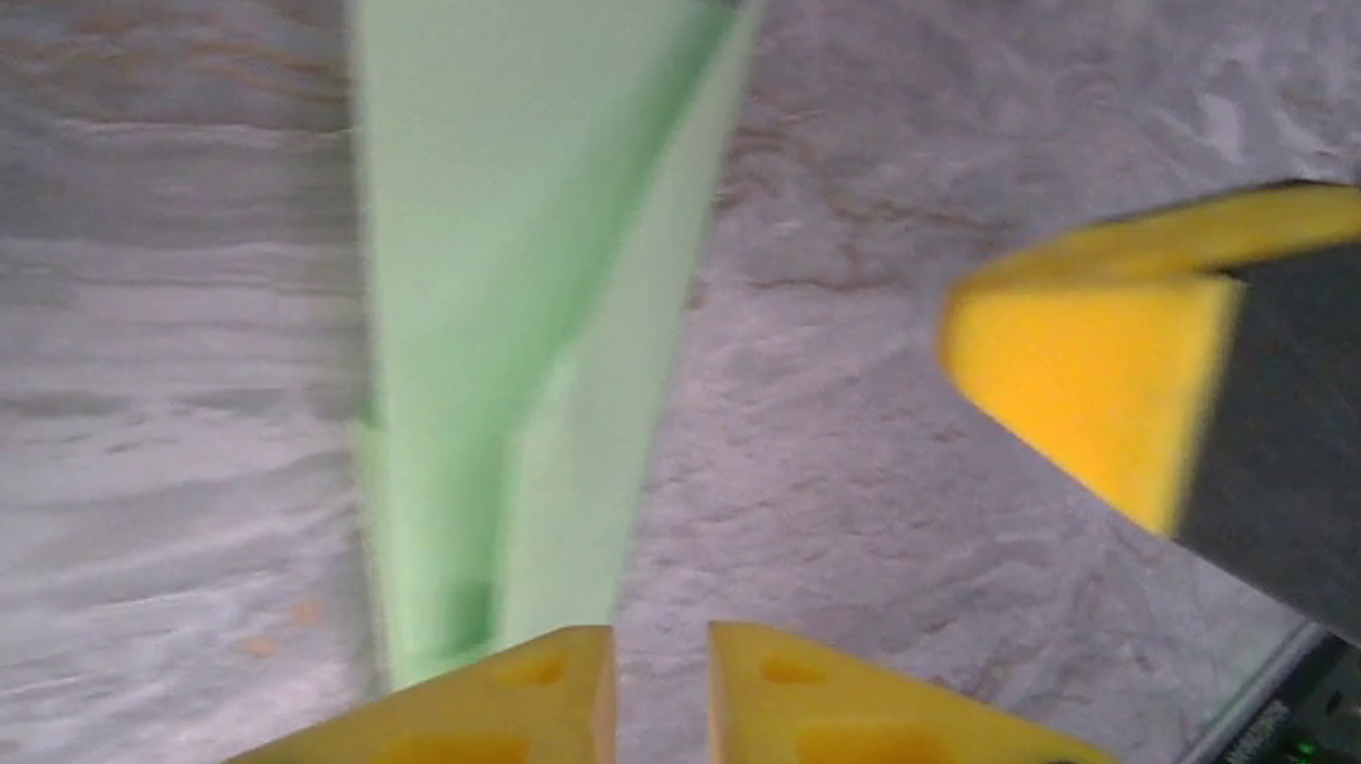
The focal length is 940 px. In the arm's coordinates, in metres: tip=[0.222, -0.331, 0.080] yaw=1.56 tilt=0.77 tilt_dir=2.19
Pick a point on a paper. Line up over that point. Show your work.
Paper: pixel (547, 116)
Going straight down, the gripper lands at: (396, 540)
Error right in the picture ≈ 0.025 m
Error up in the picture ≈ 0.067 m
Picture right, in the arm's axes = (cos(yaw), sin(yaw)) = (cos(1.56), sin(1.56)) = (0.011, 1.000)
Picture up, in the arm's axes = (-sin(yaw), cos(yaw)) = (-1.000, 0.011)
Move = error right × picture right + error up × picture up = 0.025 × (0.011, 1.000) + 0.067 × (-1.000, 0.011) = (-0.067, 0.026) m
Goal = tip + move = (0.222, -0.331) + (-0.067, 0.026) = (0.155, -0.305) m
Distance to move = √((-0.067)² + 0.026²) = 0.072 m
Lined up already (within 0.02 m)? 0.072 ≥ 0.02, so no
